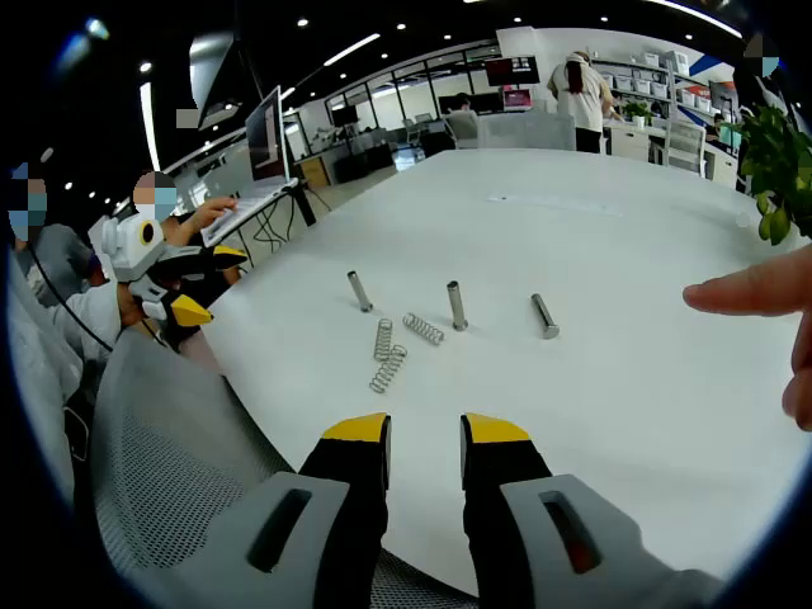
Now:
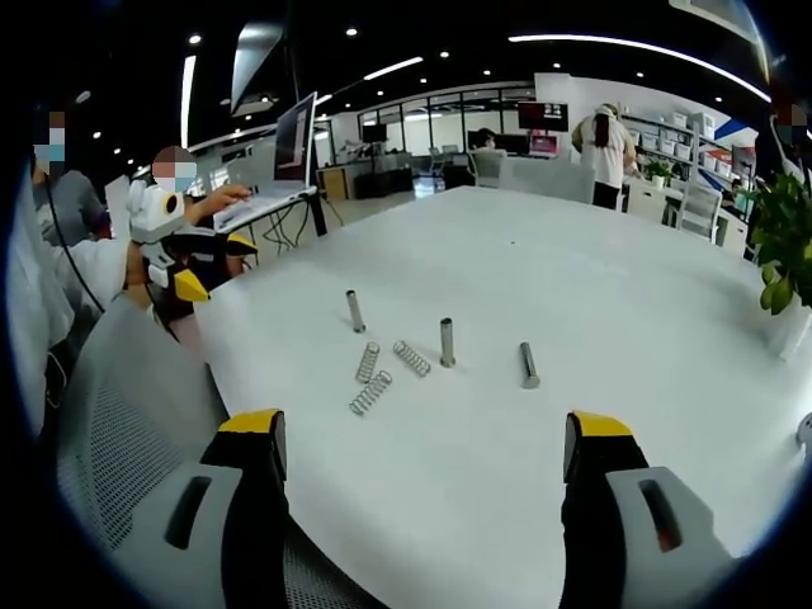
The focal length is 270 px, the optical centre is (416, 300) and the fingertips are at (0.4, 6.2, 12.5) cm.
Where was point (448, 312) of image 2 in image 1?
[452, 275]
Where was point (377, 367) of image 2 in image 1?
[392, 342]
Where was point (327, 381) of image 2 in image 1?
[345, 365]
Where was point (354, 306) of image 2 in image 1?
[358, 286]
